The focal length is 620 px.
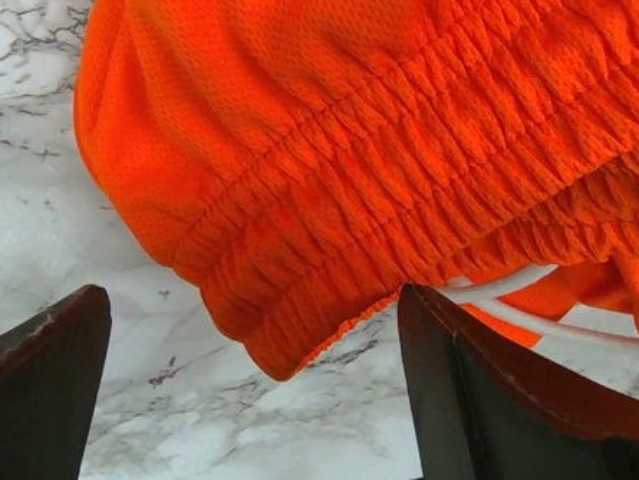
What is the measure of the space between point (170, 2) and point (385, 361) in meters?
0.169

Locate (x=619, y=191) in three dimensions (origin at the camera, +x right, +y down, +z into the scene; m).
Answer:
(0.064, -0.010, 0.136)

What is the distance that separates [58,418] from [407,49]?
0.324 ft

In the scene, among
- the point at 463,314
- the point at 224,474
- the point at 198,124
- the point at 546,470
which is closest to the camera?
the point at 546,470

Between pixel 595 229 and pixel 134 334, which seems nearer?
pixel 595 229

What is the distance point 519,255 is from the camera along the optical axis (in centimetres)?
15.7

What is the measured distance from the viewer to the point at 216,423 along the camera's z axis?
246 millimetres

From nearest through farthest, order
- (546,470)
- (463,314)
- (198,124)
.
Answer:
1. (546,470)
2. (463,314)
3. (198,124)

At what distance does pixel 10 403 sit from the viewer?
0.297ft

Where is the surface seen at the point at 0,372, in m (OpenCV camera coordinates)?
(-0.046, 0.019, 0.088)

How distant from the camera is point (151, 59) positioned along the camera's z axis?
140 mm

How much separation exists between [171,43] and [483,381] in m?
0.096

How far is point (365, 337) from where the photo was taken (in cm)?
24.9

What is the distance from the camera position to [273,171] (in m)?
0.143

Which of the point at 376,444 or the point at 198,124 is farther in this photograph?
the point at 376,444

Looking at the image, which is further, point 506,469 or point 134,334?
point 134,334

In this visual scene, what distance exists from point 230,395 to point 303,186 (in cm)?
12.9

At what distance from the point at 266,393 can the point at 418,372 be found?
0.128 meters

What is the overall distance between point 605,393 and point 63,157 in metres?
0.177

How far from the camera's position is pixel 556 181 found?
0.420ft

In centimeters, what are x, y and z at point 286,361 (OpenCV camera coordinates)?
(-0.9, 3.1, 16.1)

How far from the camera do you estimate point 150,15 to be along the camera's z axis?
135mm

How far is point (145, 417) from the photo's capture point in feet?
0.783
